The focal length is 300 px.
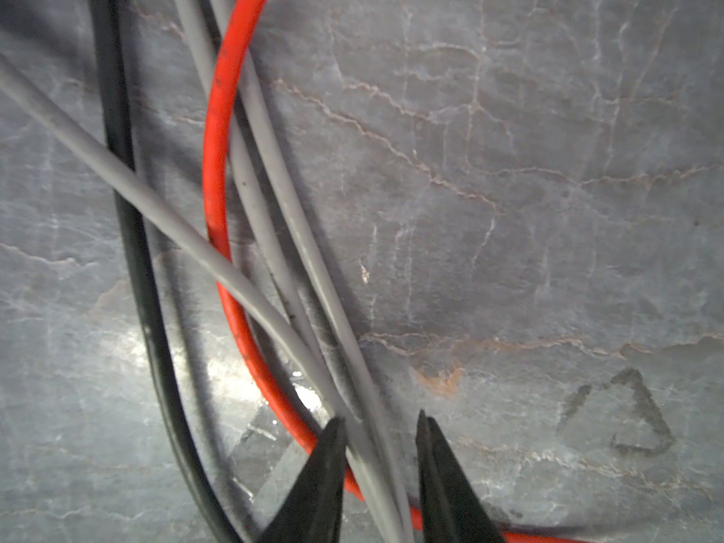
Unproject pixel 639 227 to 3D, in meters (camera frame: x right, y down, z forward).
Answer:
(0.095, -0.014, 0.098)

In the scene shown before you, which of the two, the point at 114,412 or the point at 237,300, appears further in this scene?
the point at 114,412

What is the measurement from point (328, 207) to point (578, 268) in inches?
3.48

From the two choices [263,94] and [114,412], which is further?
[114,412]

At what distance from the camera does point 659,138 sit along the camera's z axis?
0.091m

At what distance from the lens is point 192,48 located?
8.8cm

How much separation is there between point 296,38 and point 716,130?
13.6cm

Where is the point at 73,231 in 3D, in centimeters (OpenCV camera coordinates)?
(-9.4, -1.2, 10.6)

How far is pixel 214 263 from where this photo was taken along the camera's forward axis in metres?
0.092

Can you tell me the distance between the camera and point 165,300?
0.110 m

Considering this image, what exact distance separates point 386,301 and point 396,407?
0.040m

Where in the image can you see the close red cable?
[213,188]

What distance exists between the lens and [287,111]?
3.71 inches

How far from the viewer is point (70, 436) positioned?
0.124 metres

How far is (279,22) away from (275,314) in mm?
81

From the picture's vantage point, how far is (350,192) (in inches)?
3.90

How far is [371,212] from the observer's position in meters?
0.100

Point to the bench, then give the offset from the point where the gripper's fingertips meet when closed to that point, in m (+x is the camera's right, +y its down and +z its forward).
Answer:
(600, 211), offset (0.076, -0.066, 0.002)
